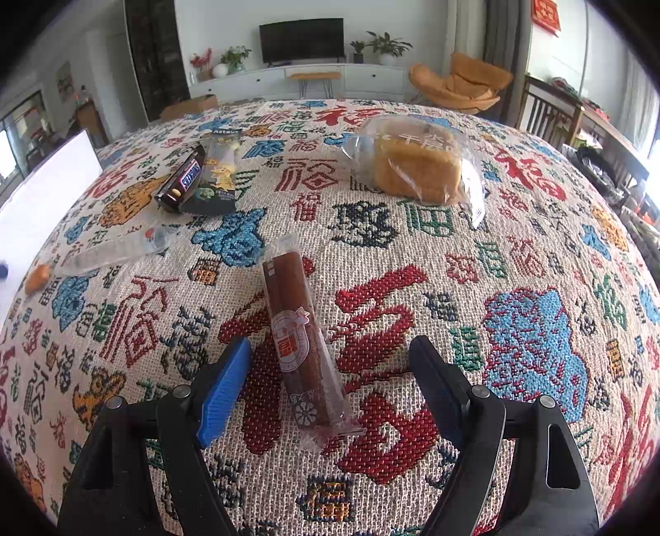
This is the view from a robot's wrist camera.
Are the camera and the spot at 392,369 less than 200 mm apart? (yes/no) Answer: yes
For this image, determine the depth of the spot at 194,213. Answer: ~162 mm
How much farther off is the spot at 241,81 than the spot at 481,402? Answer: ~1887 mm
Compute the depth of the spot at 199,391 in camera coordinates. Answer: ~67 mm
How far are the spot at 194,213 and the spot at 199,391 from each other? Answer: ~136 mm
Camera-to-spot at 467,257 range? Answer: ~142 mm
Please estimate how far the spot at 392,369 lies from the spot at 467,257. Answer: ~88 mm
